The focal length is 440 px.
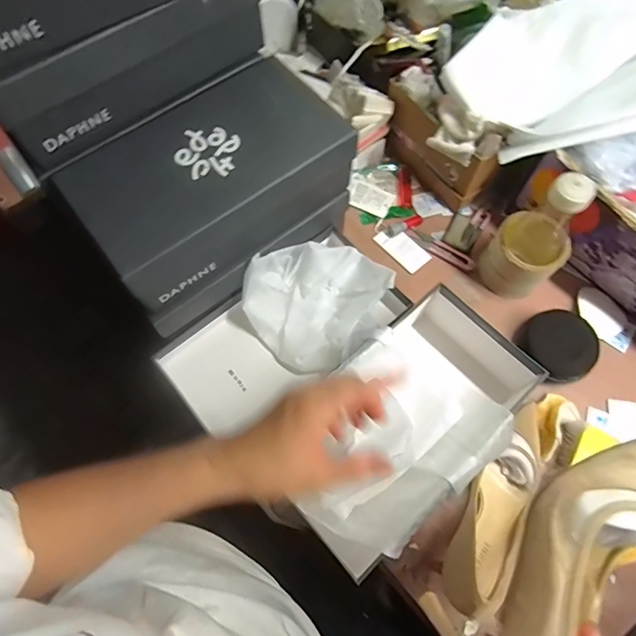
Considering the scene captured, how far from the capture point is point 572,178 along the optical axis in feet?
1.518

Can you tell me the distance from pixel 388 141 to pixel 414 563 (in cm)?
57.0

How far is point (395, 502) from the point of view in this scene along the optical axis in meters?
0.454

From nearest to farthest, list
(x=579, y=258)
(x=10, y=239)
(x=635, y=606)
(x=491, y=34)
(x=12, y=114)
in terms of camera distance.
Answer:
(x=12, y=114) < (x=635, y=606) < (x=491, y=34) < (x=579, y=258) < (x=10, y=239)

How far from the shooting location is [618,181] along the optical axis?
52.7cm

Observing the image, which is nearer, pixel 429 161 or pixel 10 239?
pixel 429 161

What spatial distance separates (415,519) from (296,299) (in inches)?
11.72

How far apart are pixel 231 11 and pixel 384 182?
1.021 ft

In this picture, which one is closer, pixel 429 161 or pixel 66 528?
pixel 66 528

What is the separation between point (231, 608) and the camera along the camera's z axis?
38.6cm

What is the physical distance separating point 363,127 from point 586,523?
0.547 m

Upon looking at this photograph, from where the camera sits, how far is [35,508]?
0.322 meters

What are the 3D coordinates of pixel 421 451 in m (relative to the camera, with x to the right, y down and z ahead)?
(0.115, 0.147, 0.487)

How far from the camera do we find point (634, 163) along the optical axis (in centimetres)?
53.3

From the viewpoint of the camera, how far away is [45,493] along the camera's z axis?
0.328 meters

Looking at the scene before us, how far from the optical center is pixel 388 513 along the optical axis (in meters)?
0.446

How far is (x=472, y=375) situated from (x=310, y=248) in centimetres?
27.4

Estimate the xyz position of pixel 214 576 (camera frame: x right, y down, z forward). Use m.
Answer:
(-0.103, 0.258, 0.438)

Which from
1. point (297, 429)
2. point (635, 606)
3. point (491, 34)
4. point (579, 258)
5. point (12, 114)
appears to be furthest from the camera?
point (579, 258)

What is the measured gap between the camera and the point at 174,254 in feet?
1.456

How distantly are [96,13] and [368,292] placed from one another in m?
0.395

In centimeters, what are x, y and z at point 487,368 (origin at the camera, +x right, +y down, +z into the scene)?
(22.3, 6.6, 58.3)
